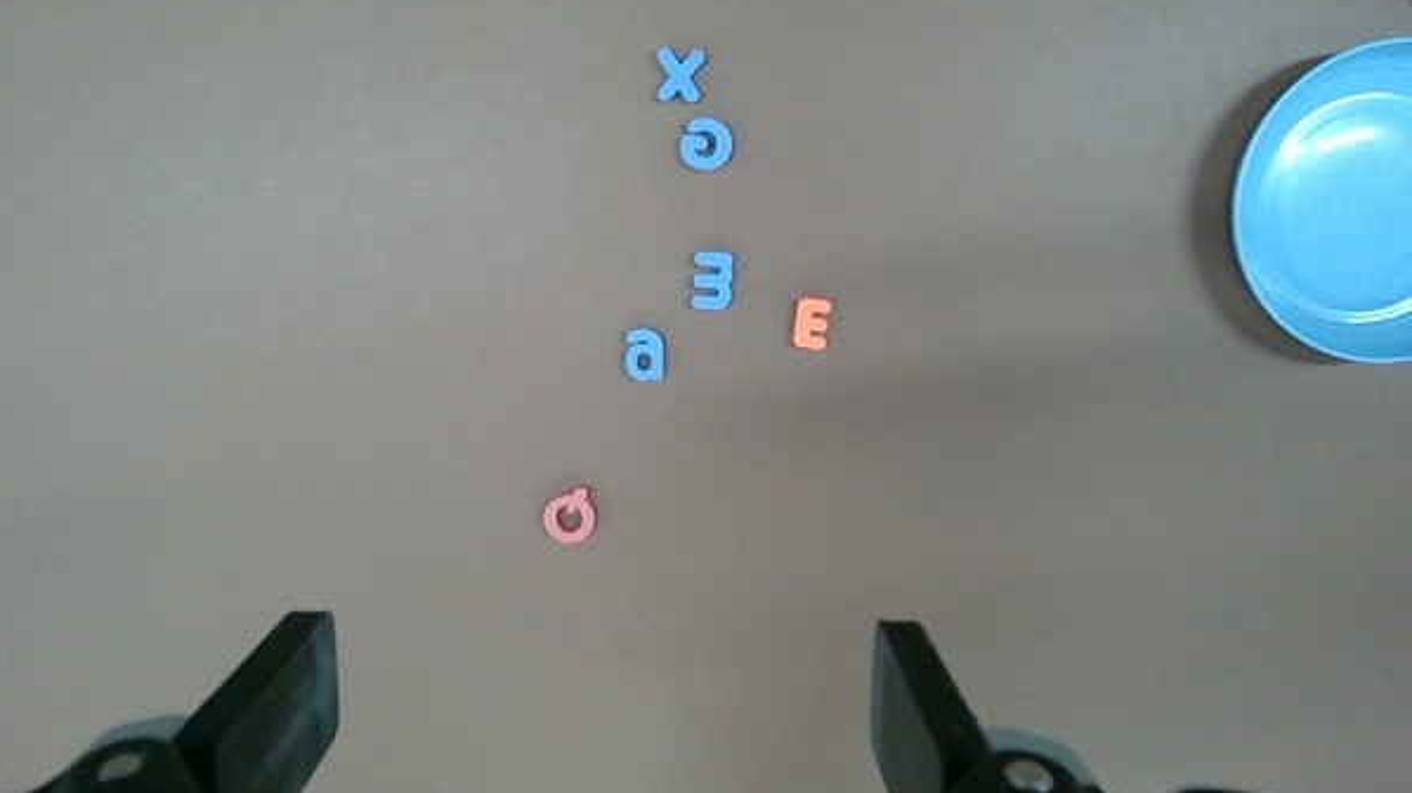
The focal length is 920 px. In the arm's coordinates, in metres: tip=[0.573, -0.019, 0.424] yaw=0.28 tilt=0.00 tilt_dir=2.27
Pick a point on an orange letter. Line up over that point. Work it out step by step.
Orange letter: pixel (811, 322)
Where the gripper would land: (650, 360)
Offset right in the picture ≈ 0.103 m
Offset up in the picture ≈ 0.023 m
Picture right, in the arm's axes = (cos(yaw), sin(yaw)) = (cos(0.28), sin(0.28)) = (0.961, 0.276)
Picture up, in the arm's axes = (-sin(yaw), cos(yaw)) = (-0.276, 0.961)
Move = offset right * picture right + offset up * picture up = 0.103 * (0.961, 0.276) + 0.023 * (-0.276, 0.961) = (0.093, 0.051) m
Target = tip + move = (0.573, -0.019) + (0.093, 0.051) = (0.666, 0.032) m
Distance to move = sqrt(0.093^2 + 0.051^2) = 0.106 m
Lined up to begin with (within 0.02 m)? 0.106 >= 0.02, so no
